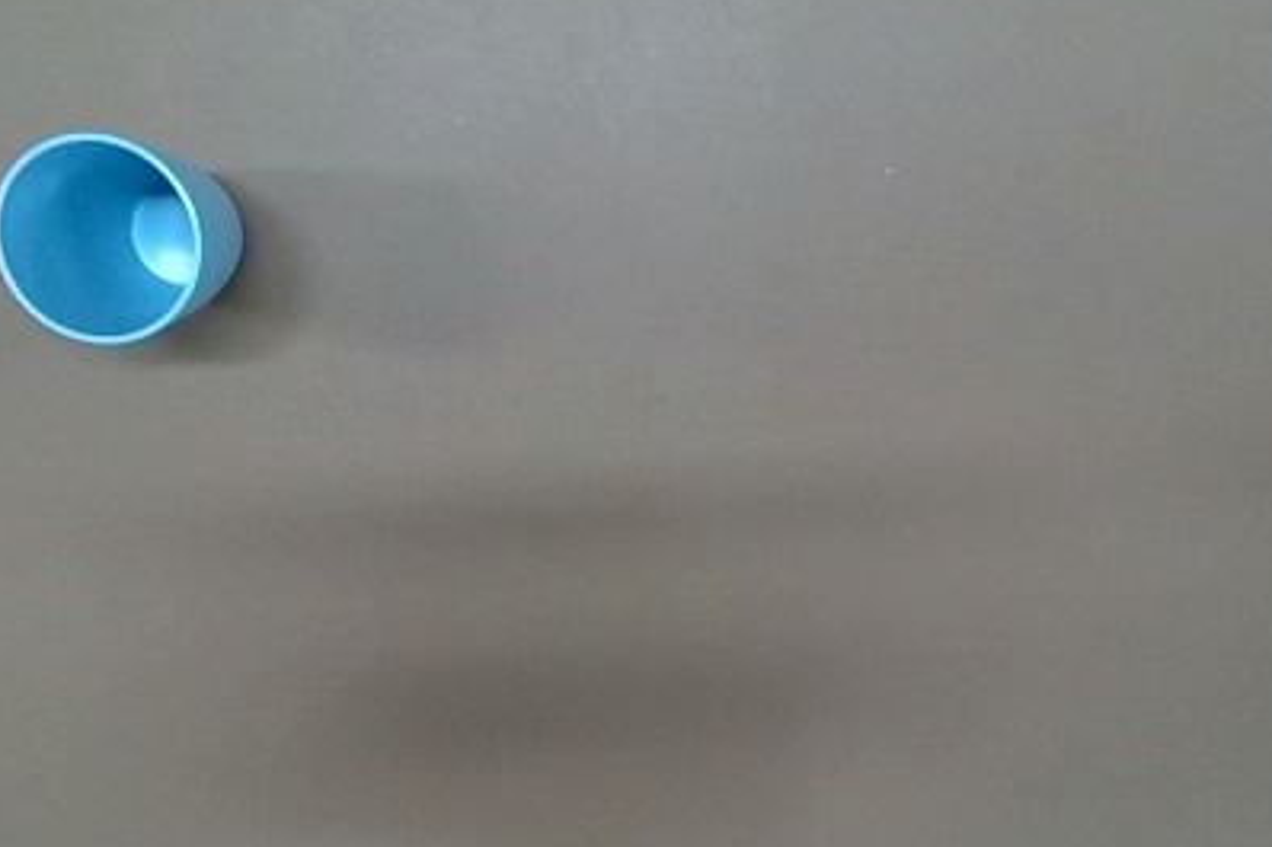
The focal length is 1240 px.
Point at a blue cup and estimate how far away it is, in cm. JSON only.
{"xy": [116, 238], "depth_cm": 55.2}
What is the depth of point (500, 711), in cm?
63.5
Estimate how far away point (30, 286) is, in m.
0.48
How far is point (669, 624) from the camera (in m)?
0.62
